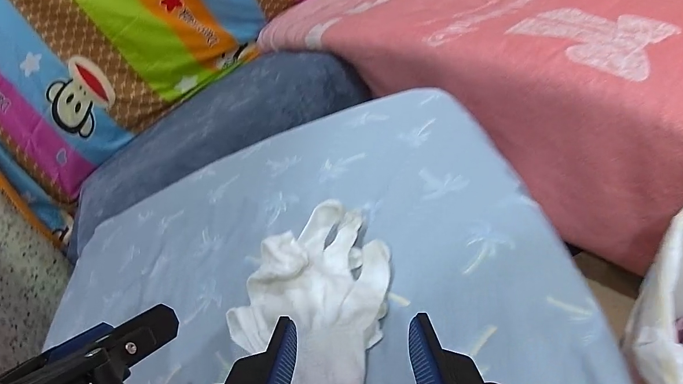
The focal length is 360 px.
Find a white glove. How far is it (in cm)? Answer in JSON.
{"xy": [306, 281], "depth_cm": 24.5}
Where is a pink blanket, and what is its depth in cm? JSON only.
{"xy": [631, 98], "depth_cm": 25.2}
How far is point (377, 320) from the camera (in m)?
0.24
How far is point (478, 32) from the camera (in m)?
0.42
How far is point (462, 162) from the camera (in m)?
0.33
